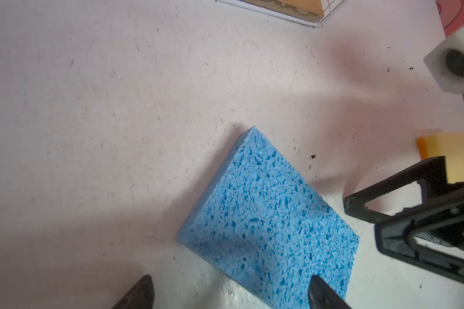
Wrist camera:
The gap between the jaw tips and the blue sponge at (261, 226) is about 3.7 centimetres.
